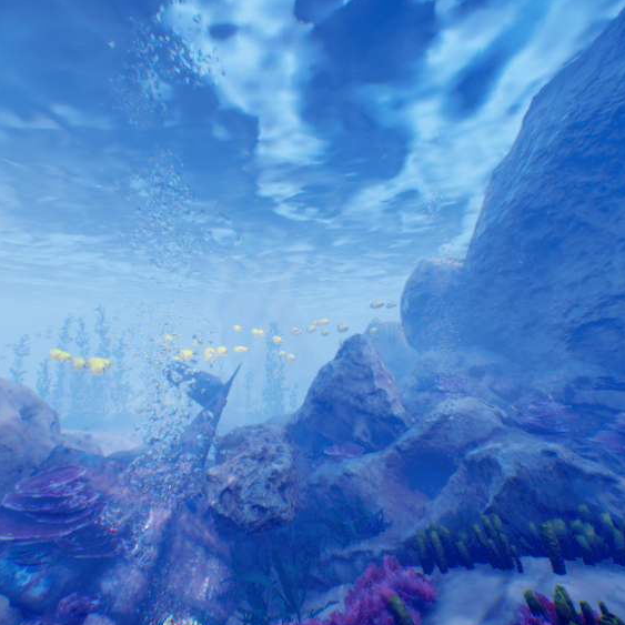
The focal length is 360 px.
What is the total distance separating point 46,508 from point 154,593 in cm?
243

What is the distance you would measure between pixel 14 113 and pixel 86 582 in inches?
560

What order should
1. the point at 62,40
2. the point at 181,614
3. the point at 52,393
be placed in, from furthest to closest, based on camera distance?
the point at 52,393
the point at 62,40
the point at 181,614

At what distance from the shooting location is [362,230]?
23402mm

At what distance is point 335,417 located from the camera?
10751 mm

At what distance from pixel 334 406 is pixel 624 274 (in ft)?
27.0

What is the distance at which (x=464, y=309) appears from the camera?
13.0 m

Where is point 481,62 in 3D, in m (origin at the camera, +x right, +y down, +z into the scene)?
(4.78, -7.11, 10.41)

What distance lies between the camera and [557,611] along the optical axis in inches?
136

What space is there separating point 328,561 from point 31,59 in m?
14.8

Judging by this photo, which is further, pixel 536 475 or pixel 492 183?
pixel 492 183

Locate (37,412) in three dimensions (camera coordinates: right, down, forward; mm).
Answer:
(-7253, 2631, 9025)

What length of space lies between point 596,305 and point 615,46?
6453mm

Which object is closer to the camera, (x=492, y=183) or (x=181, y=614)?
(x=181, y=614)

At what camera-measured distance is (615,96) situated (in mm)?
9100

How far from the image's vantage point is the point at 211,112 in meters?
12.0

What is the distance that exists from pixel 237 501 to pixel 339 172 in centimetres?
1400

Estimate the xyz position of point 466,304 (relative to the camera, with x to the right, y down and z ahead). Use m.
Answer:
(5.51, -0.27, 12.98)

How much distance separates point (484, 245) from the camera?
479 inches

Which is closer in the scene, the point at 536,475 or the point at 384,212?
the point at 536,475

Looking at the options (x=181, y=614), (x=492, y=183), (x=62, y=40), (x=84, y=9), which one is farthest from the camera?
(x=492, y=183)

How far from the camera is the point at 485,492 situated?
6.31 metres

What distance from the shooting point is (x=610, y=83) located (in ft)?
30.1
